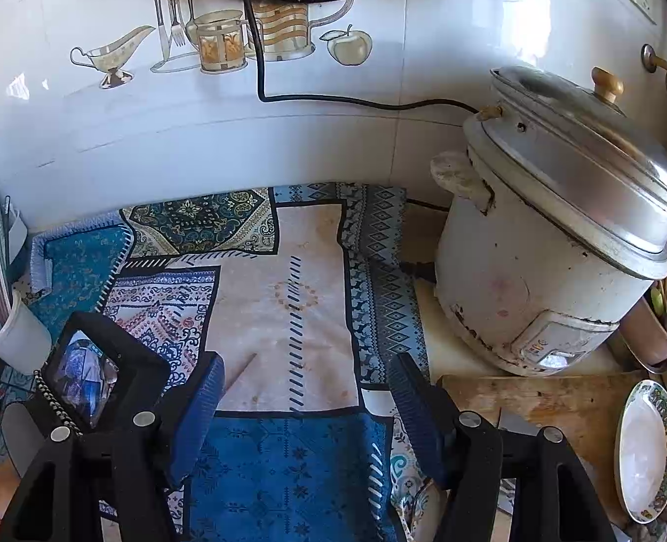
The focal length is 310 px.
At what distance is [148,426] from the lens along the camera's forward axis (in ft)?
0.201

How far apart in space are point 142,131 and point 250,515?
458 mm

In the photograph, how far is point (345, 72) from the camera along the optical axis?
28.9 cm

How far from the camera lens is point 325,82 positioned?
0.297 metres

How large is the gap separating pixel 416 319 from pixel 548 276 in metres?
0.181

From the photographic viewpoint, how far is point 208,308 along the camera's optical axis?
34.7 centimetres

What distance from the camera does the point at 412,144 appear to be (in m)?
0.356

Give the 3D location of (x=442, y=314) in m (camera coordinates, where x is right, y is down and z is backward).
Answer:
(0.135, 0.052, -0.357)

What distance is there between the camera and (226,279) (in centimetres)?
37.8

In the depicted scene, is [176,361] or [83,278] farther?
[83,278]

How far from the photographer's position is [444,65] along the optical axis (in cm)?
27.6

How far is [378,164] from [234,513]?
0.423 meters

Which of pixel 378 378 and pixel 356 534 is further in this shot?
pixel 378 378

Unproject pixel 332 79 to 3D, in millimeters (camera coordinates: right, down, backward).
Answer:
(4, -214, -295)

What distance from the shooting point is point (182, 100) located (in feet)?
0.966

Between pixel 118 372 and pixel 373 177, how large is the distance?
0.362m

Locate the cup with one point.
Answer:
(16, 334)

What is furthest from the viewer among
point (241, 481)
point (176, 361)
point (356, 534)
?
point (176, 361)
